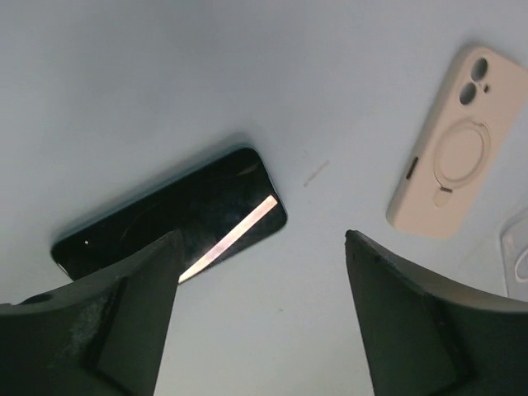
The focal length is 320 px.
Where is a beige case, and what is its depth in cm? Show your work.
Location: (463, 136)
Endpoints: (410, 232), (502, 56)
Size in the image = √((502 − 410)² + (232 − 56)²) = 199 px
Physical size ≈ 15.0 cm
Depth = focal length × physical size / size in the image = 320 × 15.0 / 199 = 24.1 cm
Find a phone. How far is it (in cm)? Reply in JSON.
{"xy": [224, 206], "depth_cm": 21.7}
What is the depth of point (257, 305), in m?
0.267
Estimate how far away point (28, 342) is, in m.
0.054
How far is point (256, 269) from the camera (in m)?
0.252
